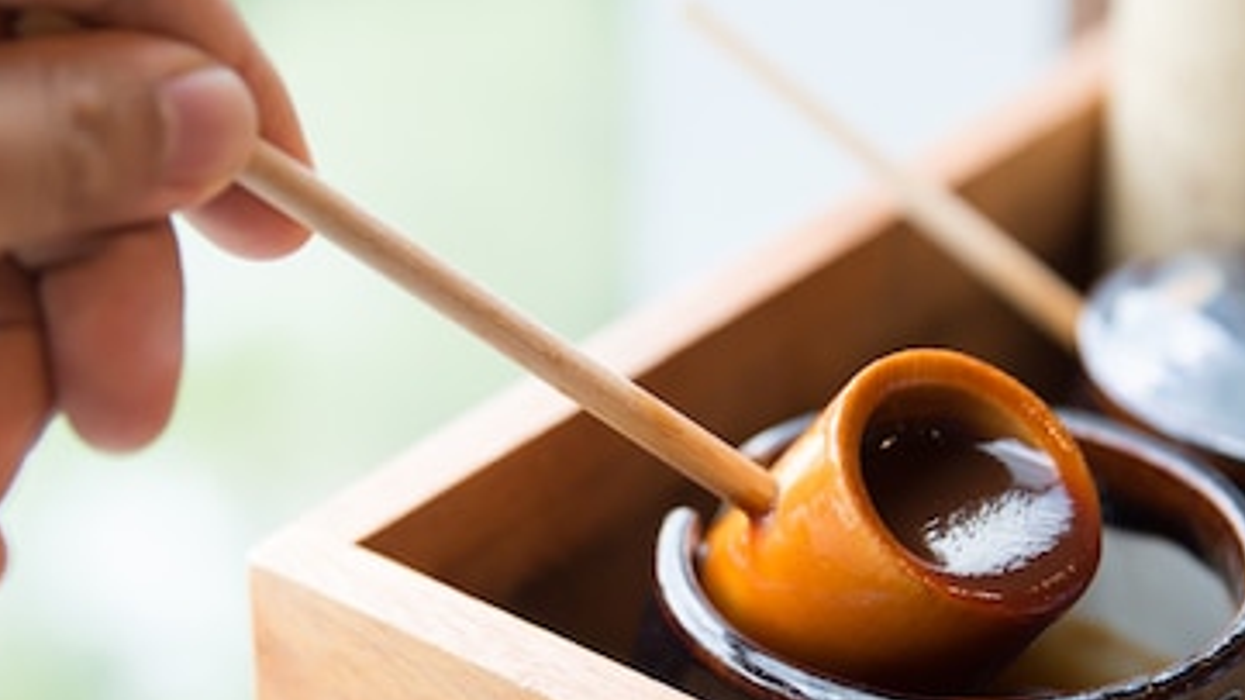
The estimated distance from the wooden ladle at column 815, row 498 to the point at column 1170, row 350 is 9.5cm.
The wooden ladle at column 815, row 498 appears at a camera distance of 49.6cm.
Looking at the point at column 1170, row 350 and the point at column 53, row 281, the one further back is the point at column 1170, row 350.
A straight line from the point at column 53, row 281 to the point at column 839, row 660 would be 11.1cm long.
From the look of it, the point at column 1053, row 667 is 53.1cm from the camera.
The point at column 839, row 660 is at a depth of 49.9cm.
